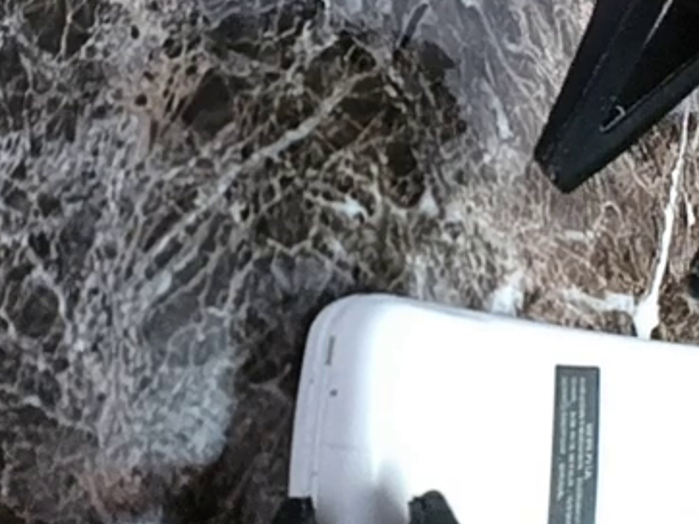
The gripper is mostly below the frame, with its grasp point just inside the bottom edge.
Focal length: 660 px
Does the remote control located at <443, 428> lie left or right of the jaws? right
